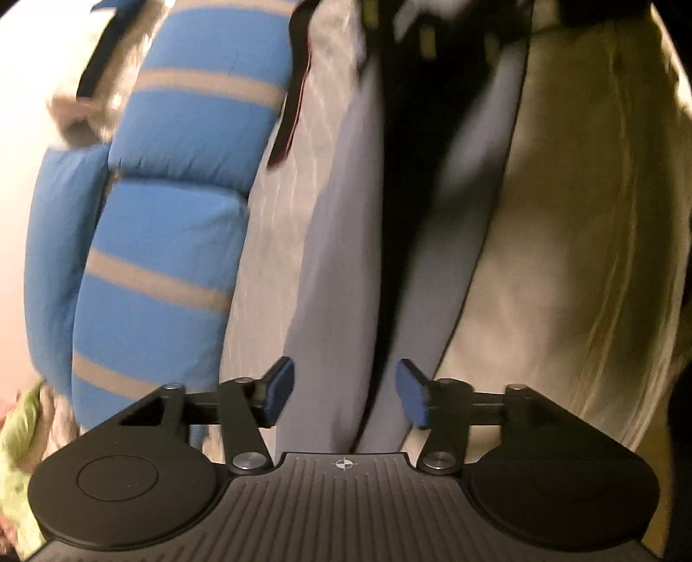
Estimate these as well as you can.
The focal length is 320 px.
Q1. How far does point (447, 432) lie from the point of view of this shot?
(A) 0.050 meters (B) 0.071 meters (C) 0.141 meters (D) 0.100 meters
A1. B

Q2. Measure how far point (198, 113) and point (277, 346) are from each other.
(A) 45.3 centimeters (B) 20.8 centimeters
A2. A

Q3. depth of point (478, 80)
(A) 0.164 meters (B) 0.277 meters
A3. A

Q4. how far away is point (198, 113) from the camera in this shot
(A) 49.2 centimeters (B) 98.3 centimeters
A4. A

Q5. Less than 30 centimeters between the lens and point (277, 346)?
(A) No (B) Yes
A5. A

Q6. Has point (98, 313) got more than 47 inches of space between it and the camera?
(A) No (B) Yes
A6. A

